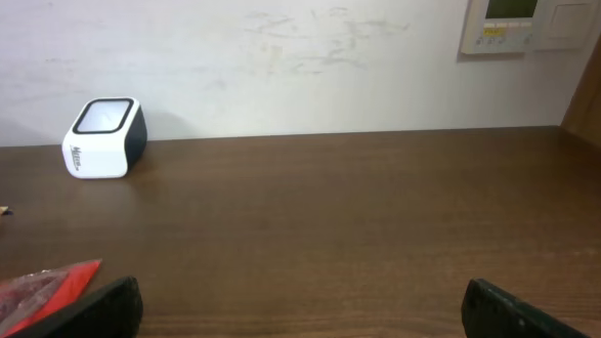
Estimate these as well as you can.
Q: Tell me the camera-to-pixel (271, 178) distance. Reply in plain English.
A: Its depth is about 495 mm.
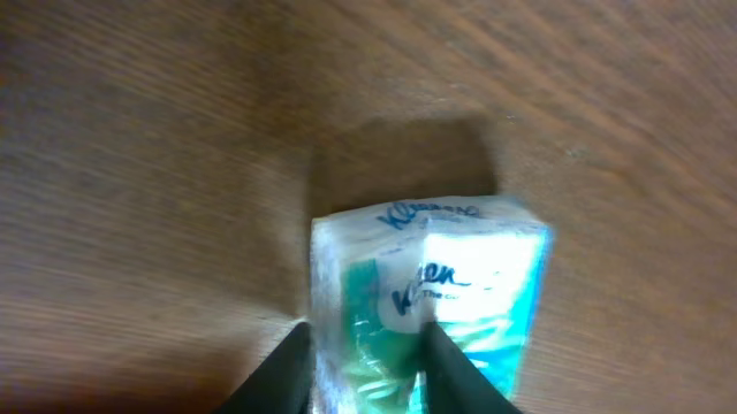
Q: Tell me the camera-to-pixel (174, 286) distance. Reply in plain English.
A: Its depth is about 91 mm.
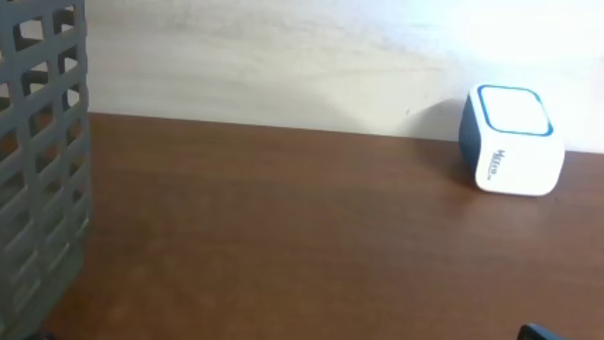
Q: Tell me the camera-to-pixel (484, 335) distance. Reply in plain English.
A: Its depth is about 329 mm.
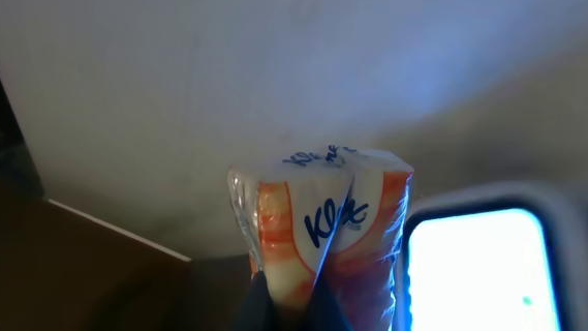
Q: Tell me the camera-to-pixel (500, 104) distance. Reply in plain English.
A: Its depth is about 168 mm.
